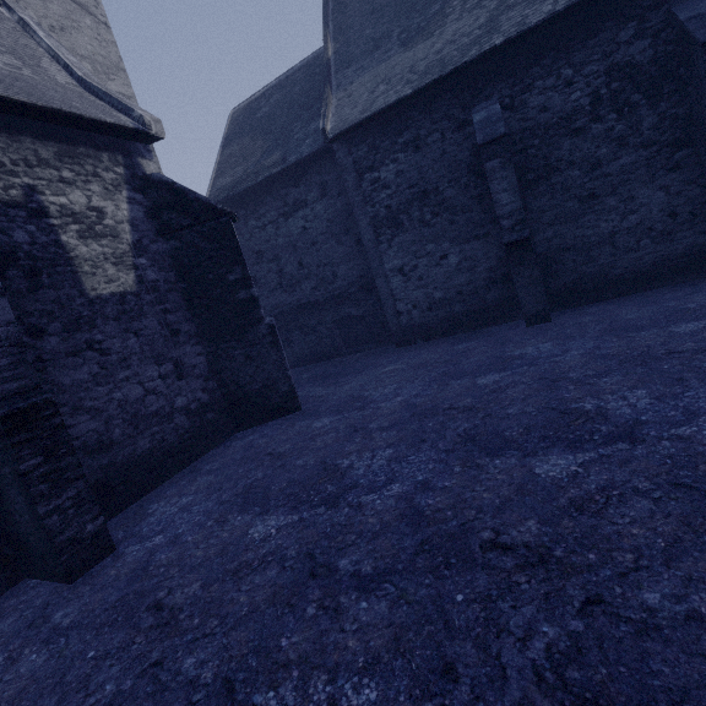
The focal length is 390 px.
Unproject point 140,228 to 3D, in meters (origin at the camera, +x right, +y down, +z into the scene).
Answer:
(-4.47, -2.62, 8.03)

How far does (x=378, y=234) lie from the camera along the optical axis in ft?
40.7

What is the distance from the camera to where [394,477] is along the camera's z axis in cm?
496

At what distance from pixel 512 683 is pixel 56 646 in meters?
4.17

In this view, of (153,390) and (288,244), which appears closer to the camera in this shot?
(153,390)

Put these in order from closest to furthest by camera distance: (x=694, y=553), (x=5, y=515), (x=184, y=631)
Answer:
1. (x=694, y=553)
2. (x=184, y=631)
3. (x=5, y=515)

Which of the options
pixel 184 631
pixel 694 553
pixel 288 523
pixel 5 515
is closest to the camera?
pixel 694 553

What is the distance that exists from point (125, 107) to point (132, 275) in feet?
12.2

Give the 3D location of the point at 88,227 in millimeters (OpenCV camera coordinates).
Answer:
(-4916, -2341, 7073)

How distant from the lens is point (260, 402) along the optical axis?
9.23m

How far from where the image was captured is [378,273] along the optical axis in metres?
12.8

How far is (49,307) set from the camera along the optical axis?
20.5 ft

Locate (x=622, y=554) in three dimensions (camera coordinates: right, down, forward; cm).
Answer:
(191, 143, 290)

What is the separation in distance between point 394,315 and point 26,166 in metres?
9.71

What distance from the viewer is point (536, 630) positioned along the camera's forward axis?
2563 millimetres

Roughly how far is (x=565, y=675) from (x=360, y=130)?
12776 millimetres

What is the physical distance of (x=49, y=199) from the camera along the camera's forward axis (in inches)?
258

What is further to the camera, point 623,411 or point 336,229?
point 336,229

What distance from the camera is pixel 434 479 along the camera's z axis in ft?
15.2

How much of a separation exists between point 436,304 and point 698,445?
8851 mm

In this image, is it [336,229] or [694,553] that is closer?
[694,553]

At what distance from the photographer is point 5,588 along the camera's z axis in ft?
17.0

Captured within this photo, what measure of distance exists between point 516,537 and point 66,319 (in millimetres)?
7228
